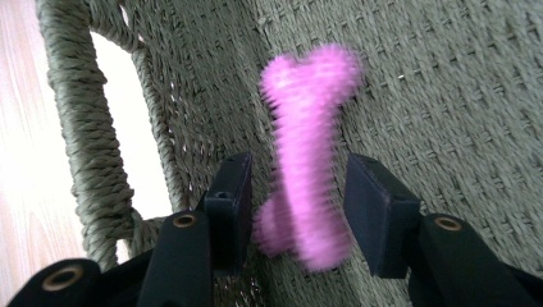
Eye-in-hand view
Input: Estimate the camera's range to pixel 159,81.
Output: ~14.6 cm.
Input: From the camera, how far is pixel 528,40?
Output: ~16.0 cm.
Input: What's the depth of pixel 356,64 in this frame?
Output: ~17.9 cm.
Input: Guess how far the pink bone-shaped toy located at 306,159 is from the lens.
Output: ~15.6 cm.
